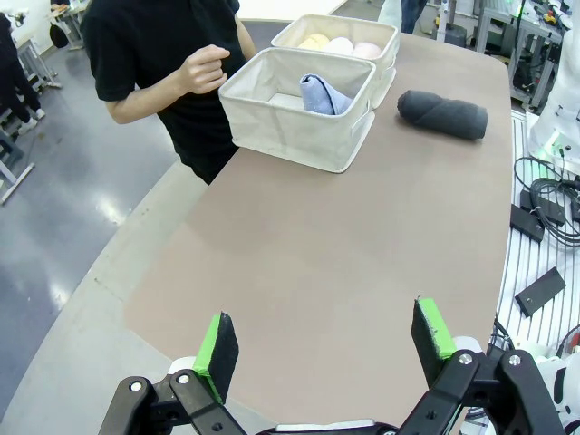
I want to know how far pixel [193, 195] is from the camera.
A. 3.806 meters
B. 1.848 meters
B
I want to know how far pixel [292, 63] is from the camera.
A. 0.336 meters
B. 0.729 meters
B
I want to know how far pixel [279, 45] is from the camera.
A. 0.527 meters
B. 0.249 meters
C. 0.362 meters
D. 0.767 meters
D
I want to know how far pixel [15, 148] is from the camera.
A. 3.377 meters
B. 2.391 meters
B
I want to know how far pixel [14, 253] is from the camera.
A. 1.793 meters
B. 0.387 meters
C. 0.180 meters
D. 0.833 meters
A
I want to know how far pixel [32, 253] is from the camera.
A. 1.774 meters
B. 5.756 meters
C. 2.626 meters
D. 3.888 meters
A
